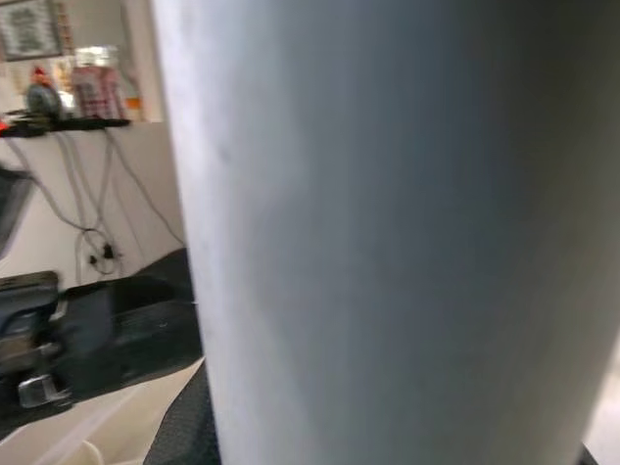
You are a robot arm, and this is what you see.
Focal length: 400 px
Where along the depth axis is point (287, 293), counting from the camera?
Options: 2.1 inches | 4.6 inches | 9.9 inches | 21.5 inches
2.1 inches

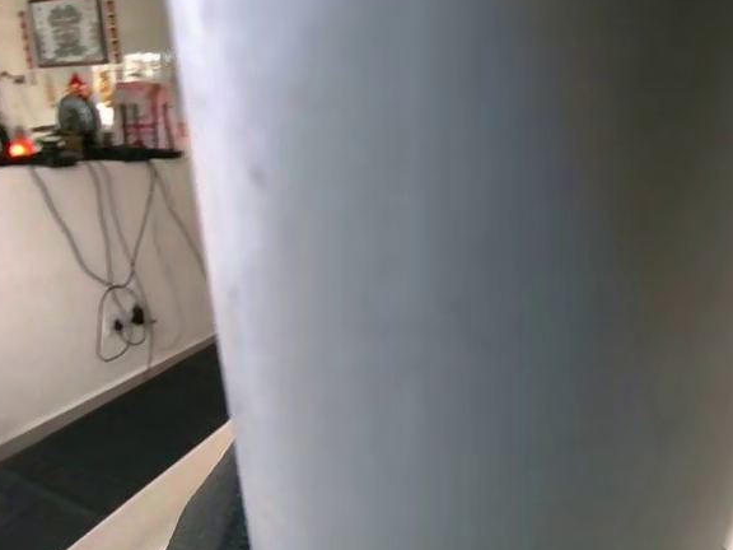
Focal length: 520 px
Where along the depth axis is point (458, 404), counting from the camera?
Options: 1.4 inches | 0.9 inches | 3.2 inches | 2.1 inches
2.1 inches

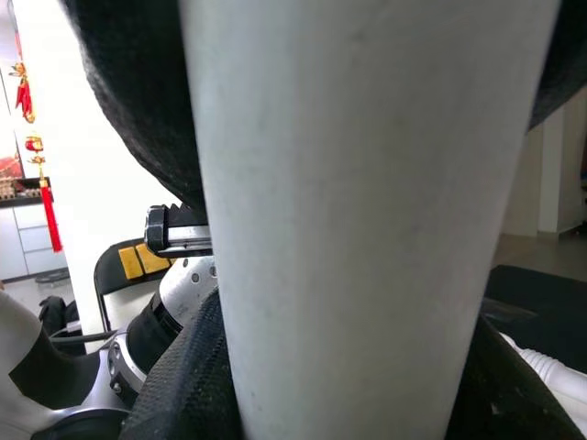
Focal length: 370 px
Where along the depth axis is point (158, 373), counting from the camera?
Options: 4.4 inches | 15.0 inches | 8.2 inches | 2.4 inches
2.4 inches

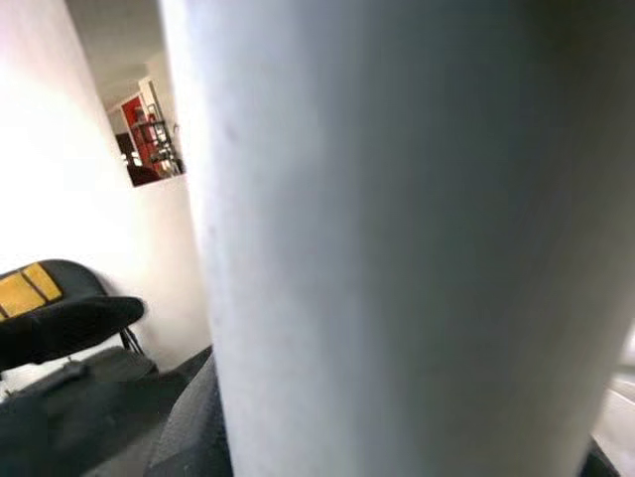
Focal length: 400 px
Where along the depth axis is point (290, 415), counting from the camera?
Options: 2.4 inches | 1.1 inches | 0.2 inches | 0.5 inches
2.4 inches

